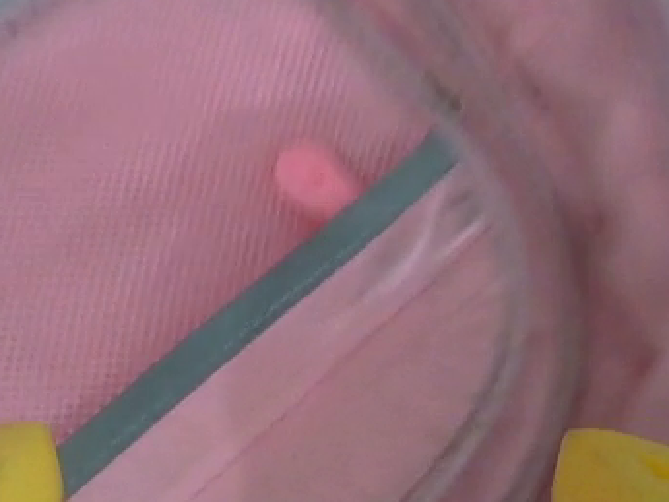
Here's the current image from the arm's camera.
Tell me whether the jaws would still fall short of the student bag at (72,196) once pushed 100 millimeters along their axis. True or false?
false
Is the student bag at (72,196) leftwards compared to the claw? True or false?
true
